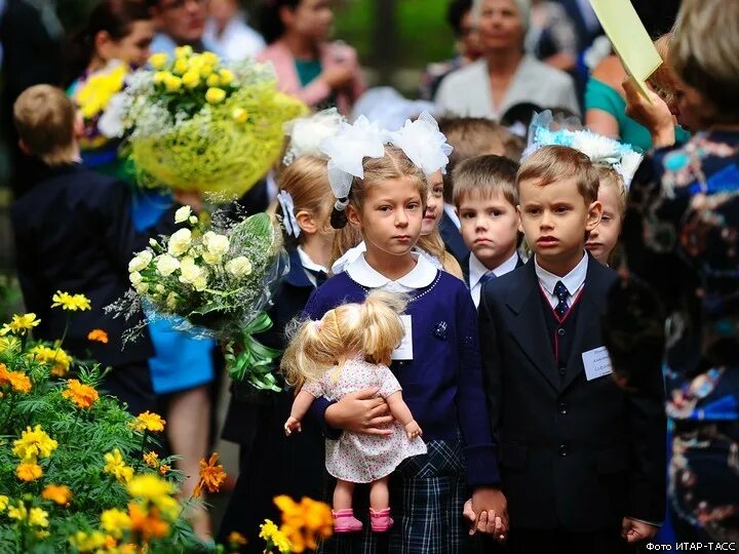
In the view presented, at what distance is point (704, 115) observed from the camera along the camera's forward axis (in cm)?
703

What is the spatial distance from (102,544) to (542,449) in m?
2.49

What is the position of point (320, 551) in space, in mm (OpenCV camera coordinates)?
(-158, 891, 9187)

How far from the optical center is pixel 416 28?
1545 inches

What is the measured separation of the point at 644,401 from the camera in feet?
29.2

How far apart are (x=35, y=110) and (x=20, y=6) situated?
20.5 feet

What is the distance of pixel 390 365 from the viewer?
29.6ft

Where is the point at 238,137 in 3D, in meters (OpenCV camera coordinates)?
(-0.57, -0.61, 12.38)

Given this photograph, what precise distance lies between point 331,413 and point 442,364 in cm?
46

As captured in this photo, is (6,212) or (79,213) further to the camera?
(6,212)

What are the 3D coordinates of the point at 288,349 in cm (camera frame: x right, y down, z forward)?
(-26, 23, 905)

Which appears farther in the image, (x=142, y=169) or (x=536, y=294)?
(x=142, y=169)

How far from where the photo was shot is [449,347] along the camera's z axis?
9.11 m

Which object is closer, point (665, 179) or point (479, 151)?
point (665, 179)

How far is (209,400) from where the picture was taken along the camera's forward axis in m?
14.9

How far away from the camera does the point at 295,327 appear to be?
9.37m

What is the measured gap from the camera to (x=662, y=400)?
897 cm

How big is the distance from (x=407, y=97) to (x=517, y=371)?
25.6 m

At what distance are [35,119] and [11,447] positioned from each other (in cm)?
490

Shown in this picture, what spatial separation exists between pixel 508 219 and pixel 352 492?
192cm

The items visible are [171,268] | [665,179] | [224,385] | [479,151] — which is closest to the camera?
[665,179]

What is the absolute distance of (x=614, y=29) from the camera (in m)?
8.53

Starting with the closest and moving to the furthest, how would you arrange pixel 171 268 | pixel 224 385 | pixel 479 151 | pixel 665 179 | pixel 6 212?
pixel 665 179 < pixel 171 268 < pixel 479 151 < pixel 224 385 < pixel 6 212
